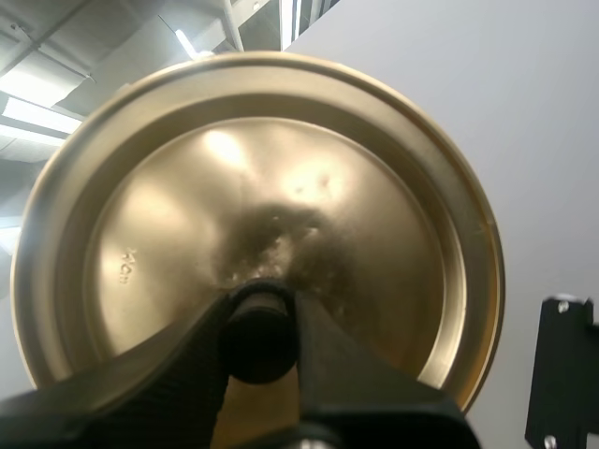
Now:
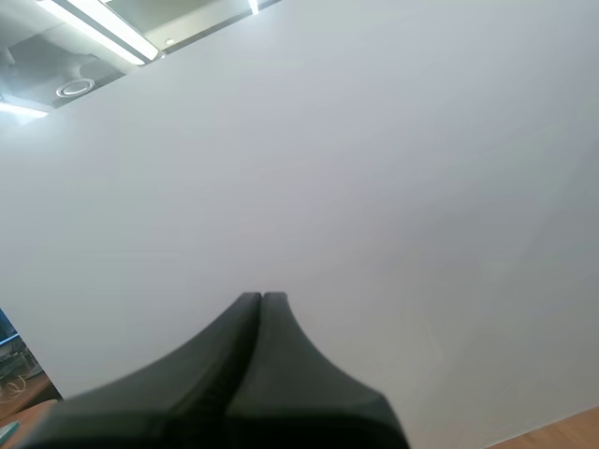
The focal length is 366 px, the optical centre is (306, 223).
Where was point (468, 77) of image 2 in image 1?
[489, 112]
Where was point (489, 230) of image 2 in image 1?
[566, 278]
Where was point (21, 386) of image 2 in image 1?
out of view
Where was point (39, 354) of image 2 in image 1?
out of view
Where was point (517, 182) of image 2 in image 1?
[582, 213]
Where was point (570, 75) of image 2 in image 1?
out of view
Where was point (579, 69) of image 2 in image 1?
out of view
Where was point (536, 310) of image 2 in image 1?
out of view
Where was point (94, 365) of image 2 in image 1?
out of view
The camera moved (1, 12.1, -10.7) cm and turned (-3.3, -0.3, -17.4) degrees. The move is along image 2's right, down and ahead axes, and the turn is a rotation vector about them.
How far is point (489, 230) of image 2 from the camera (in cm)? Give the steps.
Match in image 1: (566, 278)
Lens distortion: small
Without the rotation = (566, 278) rotated by (3.3, 0.3, 17.4) degrees = (541, 332)
Disparity in y = 332 - 230 = 102 px
Pixels from centre = 332 - 223 = 109 px
Depth = (focal length * move down - pixels from centre * move ahead) / disparity = (366 * 12.1 - 109 * (-10.7)) / 102 = (4428.6 - (-1166.3)) / 102 = 5594.9 / 102 = 54.9 cm
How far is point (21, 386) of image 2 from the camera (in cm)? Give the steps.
Match in image 1: out of view, so can't triangulate
Depth: about 185.3 cm
